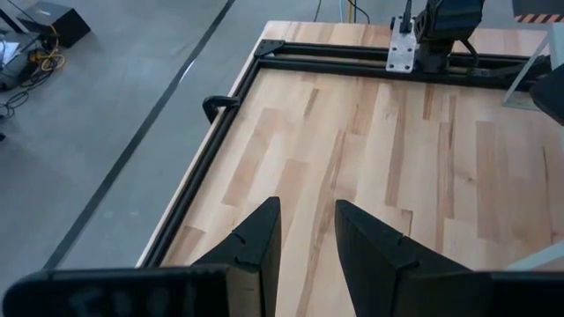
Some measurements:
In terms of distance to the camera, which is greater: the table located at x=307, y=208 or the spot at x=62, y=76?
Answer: The spot at x=62, y=76
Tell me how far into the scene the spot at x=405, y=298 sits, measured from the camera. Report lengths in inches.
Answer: 2.3 inches
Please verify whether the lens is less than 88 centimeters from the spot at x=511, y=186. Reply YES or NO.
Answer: YES
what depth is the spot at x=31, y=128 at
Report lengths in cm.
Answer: 207.7 centimeters
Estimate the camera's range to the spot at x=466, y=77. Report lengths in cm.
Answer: 53.3 centimeters
